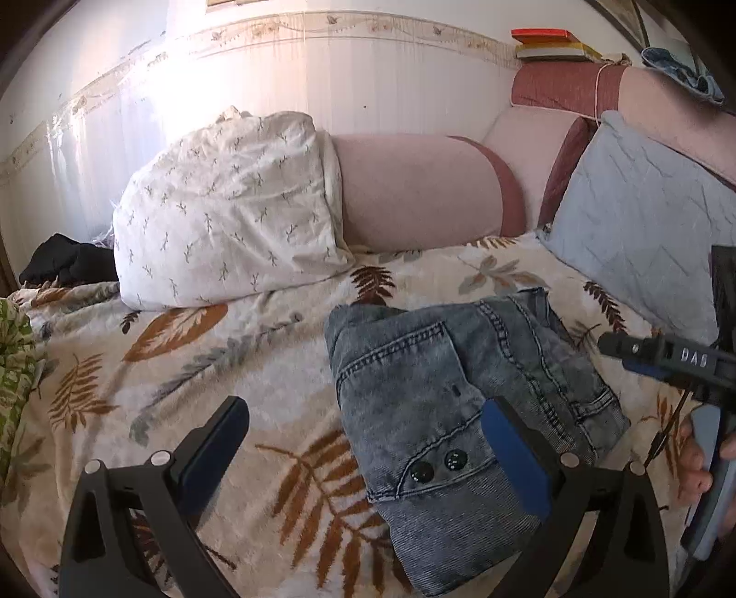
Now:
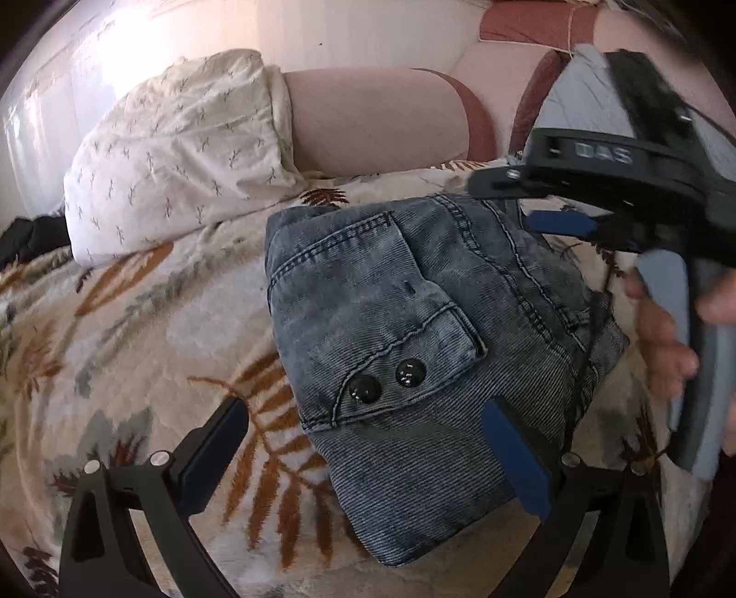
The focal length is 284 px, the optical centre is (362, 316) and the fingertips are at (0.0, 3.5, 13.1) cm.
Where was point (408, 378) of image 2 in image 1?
[453, 464]
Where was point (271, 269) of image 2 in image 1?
[340, 364]
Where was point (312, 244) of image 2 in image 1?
[378, 347]
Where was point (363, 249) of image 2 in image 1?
[420, 355]
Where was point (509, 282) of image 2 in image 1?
[534, 387]
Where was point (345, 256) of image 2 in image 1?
[406, 361]
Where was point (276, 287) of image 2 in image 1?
[347, 382]
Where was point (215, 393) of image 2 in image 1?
[283, 461]
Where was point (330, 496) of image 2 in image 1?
[383, 547]
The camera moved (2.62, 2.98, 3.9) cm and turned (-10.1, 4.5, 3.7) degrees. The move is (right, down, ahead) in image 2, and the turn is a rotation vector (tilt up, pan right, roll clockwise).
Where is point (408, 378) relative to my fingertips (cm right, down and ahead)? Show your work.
In image 1: (453, 464)
Lens distortion: too large to triangulate
Depth by eye ≈ 12.1 cm
Right of the camera = (x − centre x) × depth ÷ focal length = (408 − 362) × 12.1 ÷ 284 = 2.0 cm
Down from the camera = (y − centre y) × depth ÷ focal length = (378 − 316) × 12.1 ÷ 284 = 2.6 cm
Offset = (right, down, depth) − fingertips = (2.0, 2.6, 12.1) − (0.0, 3.5, 13.1) = (2.0, -0.9, -1.0) cm
Is that point where the fingertips would close? yes
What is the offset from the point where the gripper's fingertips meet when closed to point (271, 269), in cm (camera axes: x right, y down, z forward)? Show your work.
In image 1: (340, 364)
Lens distortion: too large to triangulate
Depth by eye ≈ 17.5 cm
Right of the camera ≈ -5.9 cm
Down from the camera ≈ -3.0 cm
Offset = (right, down, depth) − fingertips = (-5.9, -3.0, 17.5) − (0.0, 3.5, 13.1) = (-5.9, -6.5, 4.4) cm
Is that point where the fingertips would close? no
